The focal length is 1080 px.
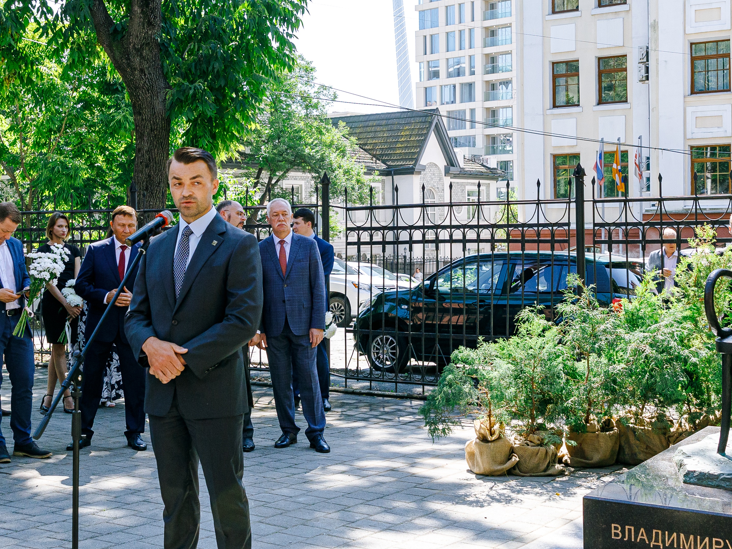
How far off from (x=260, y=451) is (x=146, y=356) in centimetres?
489

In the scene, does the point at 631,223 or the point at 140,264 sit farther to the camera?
the point at 631,223

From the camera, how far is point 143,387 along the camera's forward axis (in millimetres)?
9145

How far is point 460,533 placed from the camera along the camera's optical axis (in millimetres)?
6585

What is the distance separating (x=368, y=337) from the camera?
1434 centimetres

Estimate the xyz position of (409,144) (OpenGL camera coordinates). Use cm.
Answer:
(229, 699, -5762)

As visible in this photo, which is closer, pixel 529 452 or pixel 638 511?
pixel 638 511

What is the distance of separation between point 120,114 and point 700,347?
16126 mm

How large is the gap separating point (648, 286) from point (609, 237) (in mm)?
2228

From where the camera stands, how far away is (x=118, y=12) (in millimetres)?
13963

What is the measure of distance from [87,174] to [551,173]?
16.2 metres

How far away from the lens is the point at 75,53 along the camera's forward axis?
14566 millimetres

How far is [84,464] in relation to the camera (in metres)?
8.68

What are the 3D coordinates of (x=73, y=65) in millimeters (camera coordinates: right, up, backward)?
(-4057, 2901, -14726)

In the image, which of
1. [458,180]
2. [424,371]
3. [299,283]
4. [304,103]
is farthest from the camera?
[458,180]

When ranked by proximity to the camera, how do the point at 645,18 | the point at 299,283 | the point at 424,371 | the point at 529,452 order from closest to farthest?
the point at 529,452 < the point at 299,283 < the point at 424,371 < the point at 645,18

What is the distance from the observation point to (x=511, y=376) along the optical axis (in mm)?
8028

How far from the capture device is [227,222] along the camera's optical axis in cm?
542

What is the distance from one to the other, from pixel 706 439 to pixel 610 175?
27003 millimetres

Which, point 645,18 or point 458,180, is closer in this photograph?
point 645,18

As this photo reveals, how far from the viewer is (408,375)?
1362cm

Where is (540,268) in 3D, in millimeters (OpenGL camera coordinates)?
(1951, 70, -12194)

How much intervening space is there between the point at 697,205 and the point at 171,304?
12507 mm
